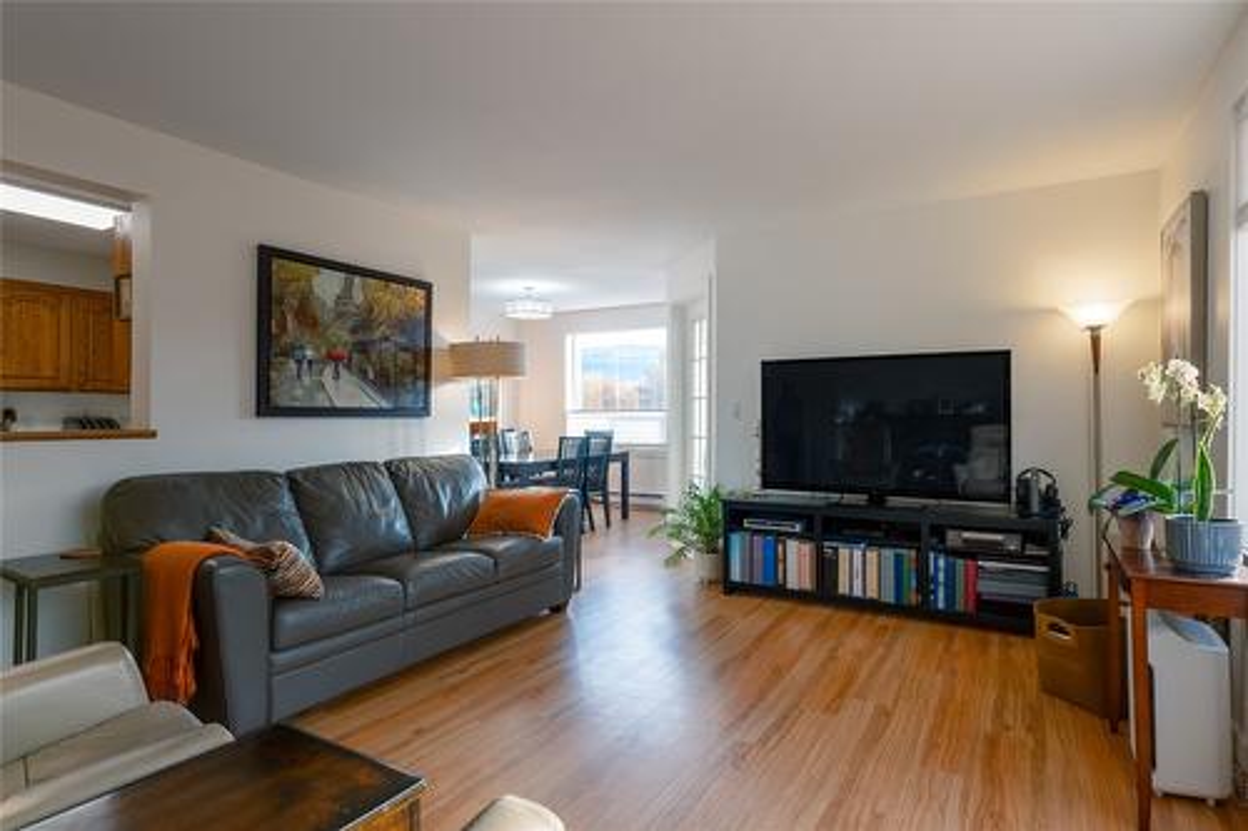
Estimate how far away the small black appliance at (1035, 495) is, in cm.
346.1
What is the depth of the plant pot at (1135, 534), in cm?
223.6
